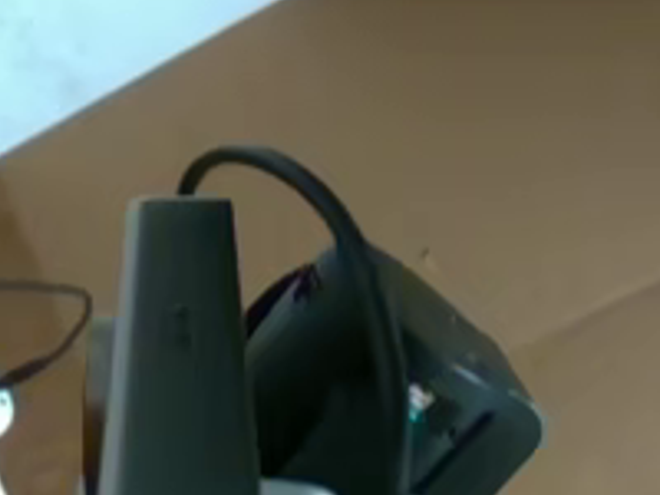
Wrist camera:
Between the point at [176, 308] and the point at [430, 457], which is further from where the shot was taken?
=> the point at [430, 457]
From where this photo was taken, how far away is the point at [655, 202]? (Unit: metres)
=> 1.004 meters
I need to know which is nearer the camera, the point at [54, 315] or the point at [166, 265].
=> the point at [166, 265]
Need depth of the point at [1, 113] from the camera. (Unit: metres)
=> 1.044 meters
how far away is the point at [655, 202] from the point at [377, 28]
(Unit: metres)
=> 0.301 meters
Give the depth of the point at [377, 28] relative to the camera. (Unit: metres)
=> 1.050 meters
